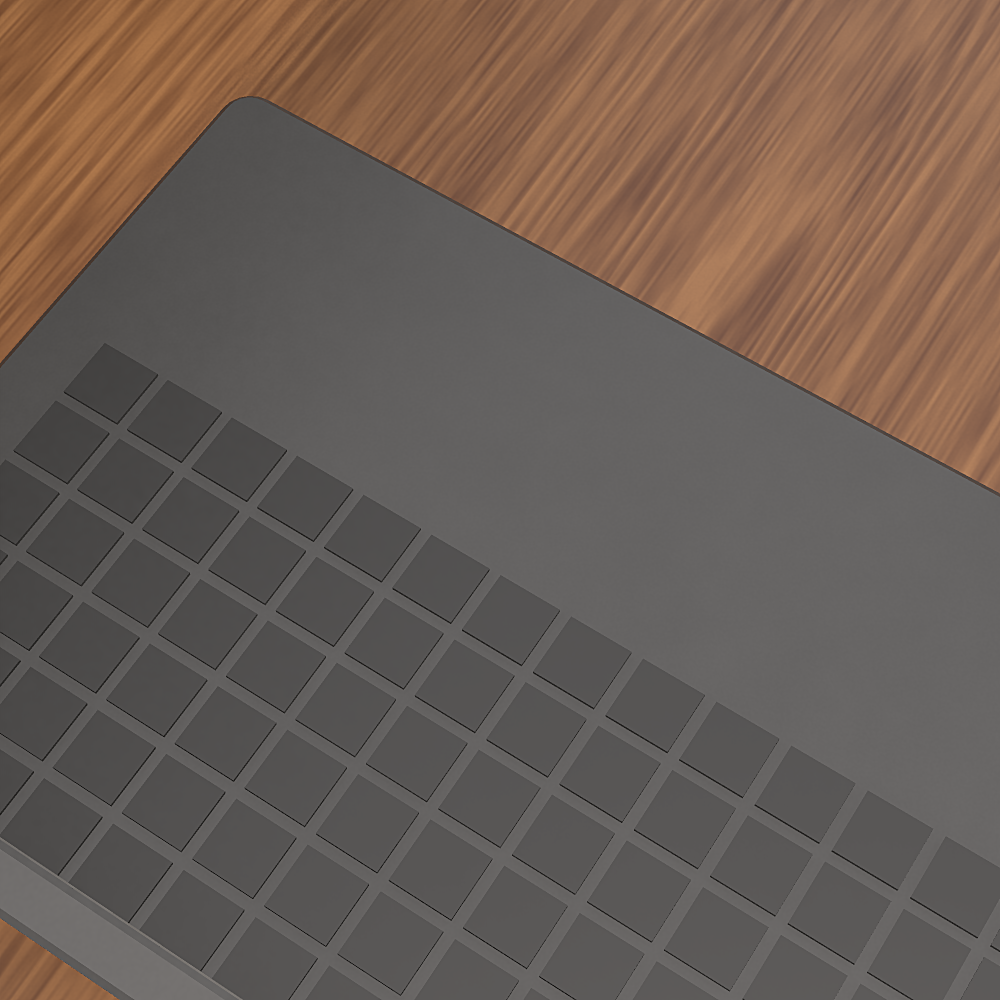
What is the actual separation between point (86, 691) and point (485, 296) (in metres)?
0.136

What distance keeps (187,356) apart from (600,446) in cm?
10.2

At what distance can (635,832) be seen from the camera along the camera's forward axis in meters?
0.465

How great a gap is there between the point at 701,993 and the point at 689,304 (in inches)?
6.98

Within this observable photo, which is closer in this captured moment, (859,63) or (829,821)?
(829,821)

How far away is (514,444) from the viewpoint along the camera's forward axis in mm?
509

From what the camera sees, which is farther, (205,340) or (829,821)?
(205,340)

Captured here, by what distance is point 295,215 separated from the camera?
53.9cm

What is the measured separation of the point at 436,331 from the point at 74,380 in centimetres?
8.8

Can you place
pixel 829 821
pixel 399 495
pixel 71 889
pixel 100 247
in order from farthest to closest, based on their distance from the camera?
pixel 100 247 > pixel 399 495 > pixel 829 821 > pixel 71 889

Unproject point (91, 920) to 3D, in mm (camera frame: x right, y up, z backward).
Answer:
(-51, -53, -271)

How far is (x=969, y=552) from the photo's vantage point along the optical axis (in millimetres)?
495

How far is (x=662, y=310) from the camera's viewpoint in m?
0.540

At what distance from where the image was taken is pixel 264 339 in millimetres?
523

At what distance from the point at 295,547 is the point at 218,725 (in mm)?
46

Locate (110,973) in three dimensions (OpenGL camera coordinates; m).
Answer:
(-0.048, -0.059, -0.268)

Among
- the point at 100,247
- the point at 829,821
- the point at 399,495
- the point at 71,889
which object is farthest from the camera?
the point at 100,247

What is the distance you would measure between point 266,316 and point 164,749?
113mm

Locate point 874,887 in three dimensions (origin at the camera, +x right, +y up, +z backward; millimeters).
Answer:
(80, -82, -460)

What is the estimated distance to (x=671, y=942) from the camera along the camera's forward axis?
17.85 inches

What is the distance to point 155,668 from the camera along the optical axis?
0.483 meters

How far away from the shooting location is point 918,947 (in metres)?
0.453

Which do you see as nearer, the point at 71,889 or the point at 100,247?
the point at 71,889
